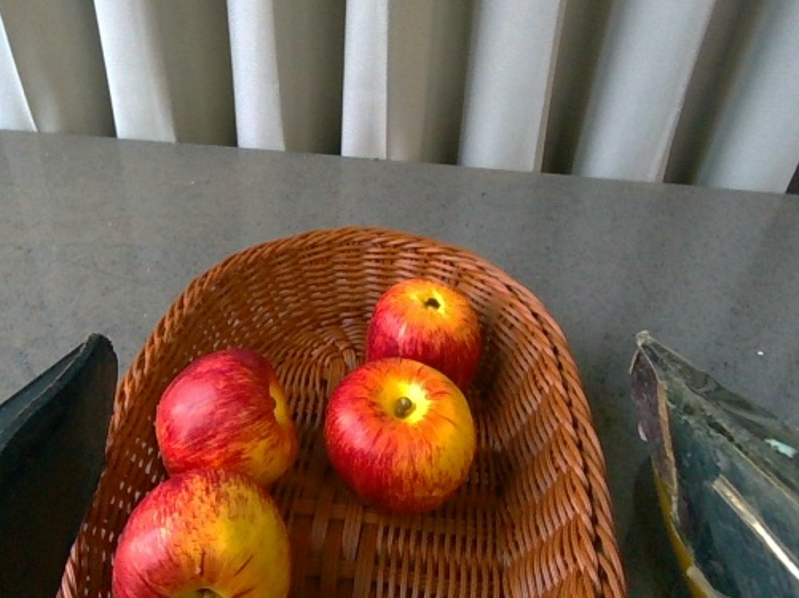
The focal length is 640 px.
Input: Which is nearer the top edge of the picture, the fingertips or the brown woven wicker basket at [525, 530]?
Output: The fingertips
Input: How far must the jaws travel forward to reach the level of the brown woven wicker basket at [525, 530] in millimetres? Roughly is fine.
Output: 113mm
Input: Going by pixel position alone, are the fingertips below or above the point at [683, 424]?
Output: Above
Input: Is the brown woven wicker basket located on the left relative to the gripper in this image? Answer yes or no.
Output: No
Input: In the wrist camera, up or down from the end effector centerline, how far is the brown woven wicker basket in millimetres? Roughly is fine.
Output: 212mm down
